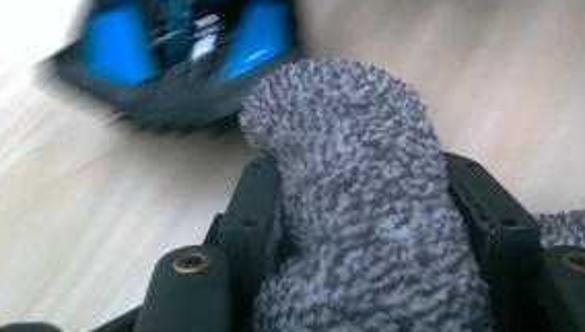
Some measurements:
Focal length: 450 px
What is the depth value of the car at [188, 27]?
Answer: Roughly 127 millimeters
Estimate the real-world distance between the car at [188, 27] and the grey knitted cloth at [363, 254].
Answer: Roughly 89 millimeters
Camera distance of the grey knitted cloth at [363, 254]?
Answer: Roughly 66 millimeters
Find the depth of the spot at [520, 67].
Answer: Roughly 153 millimeters
